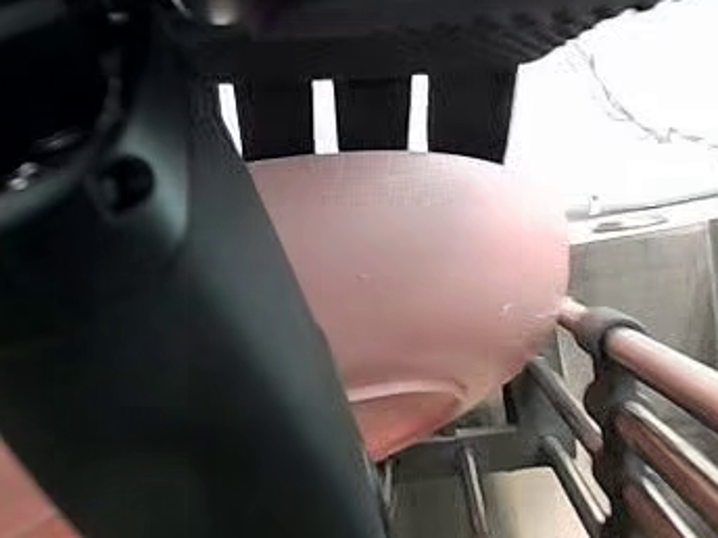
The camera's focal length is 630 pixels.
Q1. Depth estimate for the spot at pixel column 9, row 507, please. Measure in inches.
A1. 4.4

Q2. Let me check the distance from the pink dish seen at column 447, row 261 to the spot at pixel column 531, row 224. Measure in inches.
A2. 0.9

Q3. How much distance lies between the spot at pixel column 109, row 507 and the spot at pixel column 487, row 65, point to point in inches?
A3. 2.9

Q4. Is the spot at pixel column 109, row 507 or is the pink dish seen at column 447, row 261 the farther one from the camera?
A4. pink dish seen at column 447, row 261

Q5. How far from the camera would you say the spot at pixel column 42, row 461 is in inches?
A5. 2.4

Q6. I'm wondering how far the spot at pixel column 9, row 507 is from the spot at pixel column 42, row 461. Measure in inches.
A6. 2.5

